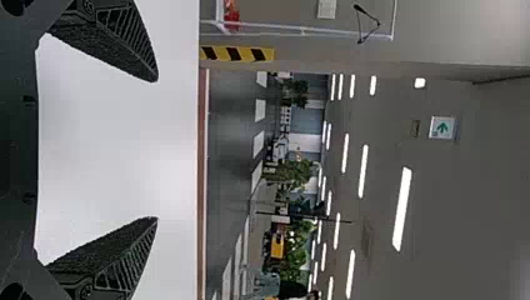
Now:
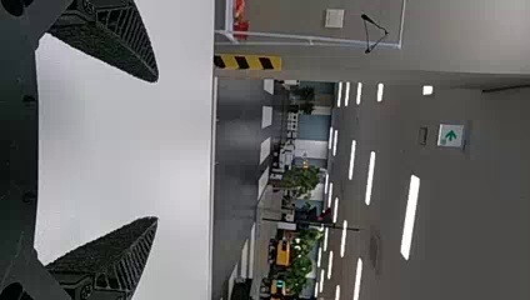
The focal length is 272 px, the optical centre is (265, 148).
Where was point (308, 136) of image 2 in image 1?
[301, 130]
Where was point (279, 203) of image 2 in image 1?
[273, 196]
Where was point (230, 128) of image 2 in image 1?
[223, 122]
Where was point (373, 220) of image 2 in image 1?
[365, 213]
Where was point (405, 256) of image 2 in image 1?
[397, 248]
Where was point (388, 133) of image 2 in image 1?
[380, 126]
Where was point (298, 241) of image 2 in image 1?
[292, 234]
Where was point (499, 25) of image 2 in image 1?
[490, 16]
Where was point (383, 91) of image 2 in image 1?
[376, 84]
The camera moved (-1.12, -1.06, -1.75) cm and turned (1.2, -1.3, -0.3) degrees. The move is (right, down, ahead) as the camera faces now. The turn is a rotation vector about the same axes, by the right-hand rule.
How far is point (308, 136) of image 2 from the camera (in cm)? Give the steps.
Same point in image 1: (301, 130)
Lens distortion: small
Without the rotation = (301, 130) rotated by (-1.2, 1.3, 0.3) degrees = (307, 136)
Parallax in x = 307 - 308 = -1 px, too small to triangulate
Estimated depth ≈ 1119.9 cm
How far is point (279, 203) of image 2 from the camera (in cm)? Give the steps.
Same point in image 1: (273, 196)
Lens distortion: small
Without the rotation = (273, 196) rotated by (-1.2, 1.3, 0.3) degrees = (279, 202)
Parallax in y = 202 - 203 = -1 px, too small to triangulate
Estimated depth ≈ 940.8 cm
